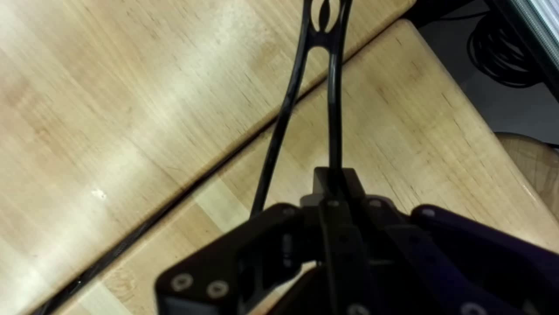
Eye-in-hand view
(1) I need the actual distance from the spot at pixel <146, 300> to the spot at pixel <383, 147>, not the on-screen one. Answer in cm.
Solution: Close to 19.8 centimeters.
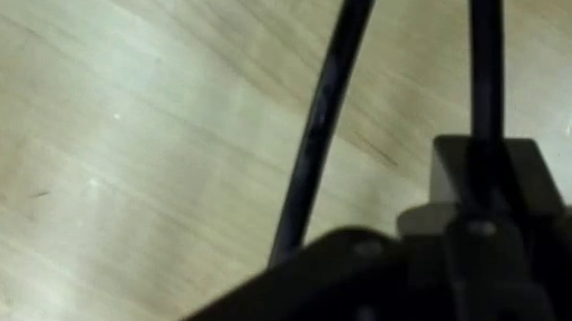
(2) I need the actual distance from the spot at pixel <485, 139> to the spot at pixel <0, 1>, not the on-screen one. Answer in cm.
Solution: Close to 16.8 centimeters.
